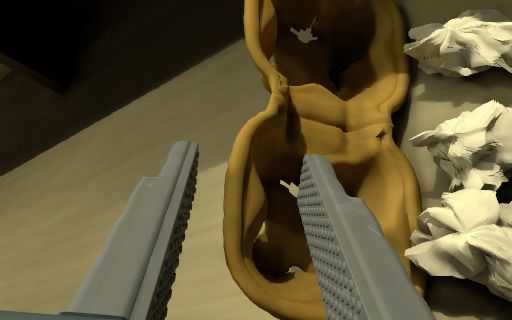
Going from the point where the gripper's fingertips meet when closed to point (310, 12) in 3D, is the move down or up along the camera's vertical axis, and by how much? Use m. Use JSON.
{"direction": "up", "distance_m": 0.097}

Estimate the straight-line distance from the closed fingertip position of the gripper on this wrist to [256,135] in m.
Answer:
0.018

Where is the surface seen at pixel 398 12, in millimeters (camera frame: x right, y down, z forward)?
(87, -90, 280)

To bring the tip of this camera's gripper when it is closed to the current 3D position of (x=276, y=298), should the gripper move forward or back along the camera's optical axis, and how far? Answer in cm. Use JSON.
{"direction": "back", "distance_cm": 2.4}

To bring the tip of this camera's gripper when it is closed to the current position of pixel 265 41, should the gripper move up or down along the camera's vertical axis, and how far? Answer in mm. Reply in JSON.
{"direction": "up", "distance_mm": 70}

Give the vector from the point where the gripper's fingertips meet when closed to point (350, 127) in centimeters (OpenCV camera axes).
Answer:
(5.5, -2.4, 4.5)

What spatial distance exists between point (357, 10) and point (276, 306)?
0.640 feet

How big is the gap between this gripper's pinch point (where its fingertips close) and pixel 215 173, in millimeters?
133

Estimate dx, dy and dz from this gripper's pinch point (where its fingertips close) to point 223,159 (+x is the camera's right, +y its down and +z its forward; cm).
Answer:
(-2.1, -0.6, 13.1)

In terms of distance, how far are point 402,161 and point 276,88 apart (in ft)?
0.248

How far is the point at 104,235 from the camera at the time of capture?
395mm

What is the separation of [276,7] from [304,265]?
0.156m

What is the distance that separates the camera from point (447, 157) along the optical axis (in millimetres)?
216

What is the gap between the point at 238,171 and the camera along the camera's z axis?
0.199 m

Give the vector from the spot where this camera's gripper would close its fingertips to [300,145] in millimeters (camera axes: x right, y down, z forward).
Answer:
(26, -13, 29)

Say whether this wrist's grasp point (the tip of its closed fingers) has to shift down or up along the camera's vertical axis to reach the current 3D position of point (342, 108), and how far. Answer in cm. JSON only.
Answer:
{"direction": "up", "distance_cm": 3.5}

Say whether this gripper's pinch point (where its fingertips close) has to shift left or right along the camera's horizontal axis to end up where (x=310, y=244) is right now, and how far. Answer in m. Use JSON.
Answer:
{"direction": "right", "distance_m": 0.023}

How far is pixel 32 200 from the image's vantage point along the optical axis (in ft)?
1.654

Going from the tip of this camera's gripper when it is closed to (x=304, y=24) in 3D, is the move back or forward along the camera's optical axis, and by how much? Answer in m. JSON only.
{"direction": "forward", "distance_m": 0.082}

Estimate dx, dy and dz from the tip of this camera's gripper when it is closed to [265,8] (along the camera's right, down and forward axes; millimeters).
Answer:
(8, -87, 38)
